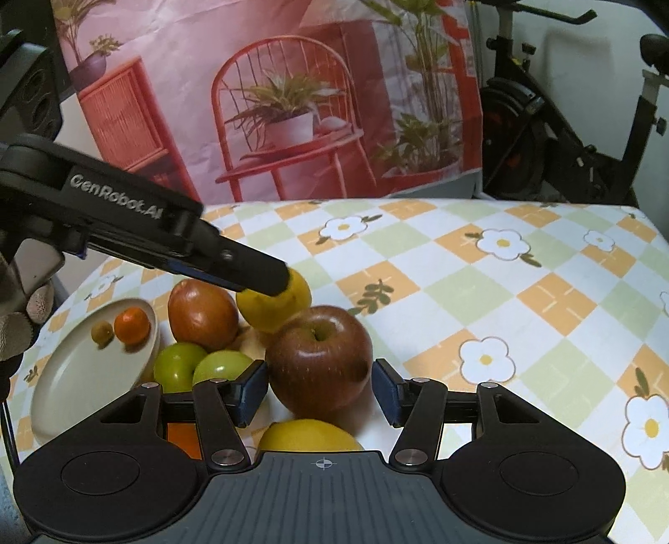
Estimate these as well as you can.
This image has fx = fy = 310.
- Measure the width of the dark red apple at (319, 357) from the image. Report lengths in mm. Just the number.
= 55
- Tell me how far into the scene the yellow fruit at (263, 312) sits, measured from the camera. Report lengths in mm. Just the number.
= 221
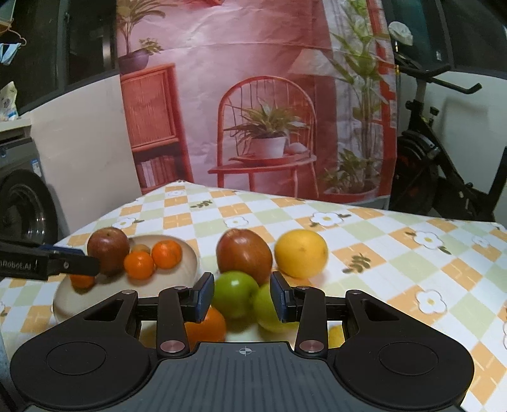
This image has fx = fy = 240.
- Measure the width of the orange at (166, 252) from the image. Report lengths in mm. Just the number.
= 39
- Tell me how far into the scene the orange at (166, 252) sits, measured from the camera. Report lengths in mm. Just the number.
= 283
